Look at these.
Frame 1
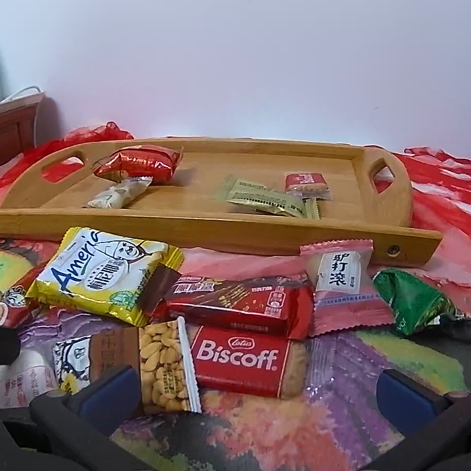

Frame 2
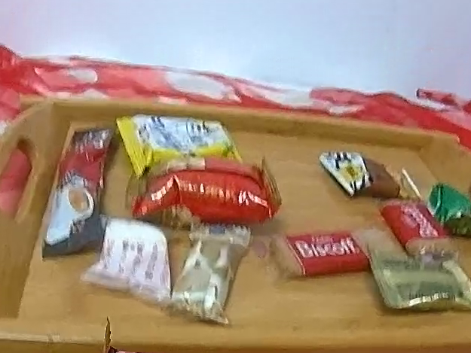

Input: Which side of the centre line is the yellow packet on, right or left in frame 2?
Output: left
